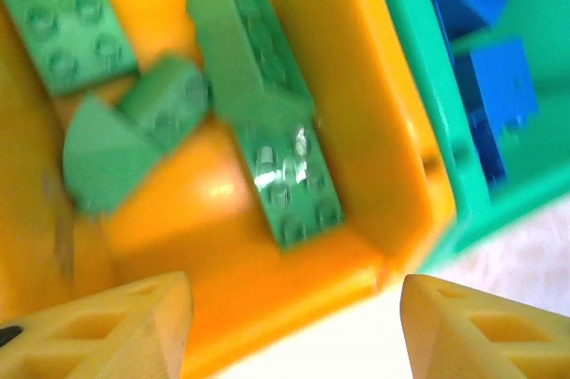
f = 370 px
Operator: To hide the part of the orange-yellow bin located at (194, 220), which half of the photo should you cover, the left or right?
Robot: Left.
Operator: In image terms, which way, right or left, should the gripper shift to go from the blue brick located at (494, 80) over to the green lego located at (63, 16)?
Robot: Left.
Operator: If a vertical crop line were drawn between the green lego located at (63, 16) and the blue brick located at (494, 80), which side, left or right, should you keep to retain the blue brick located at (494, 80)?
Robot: Right.
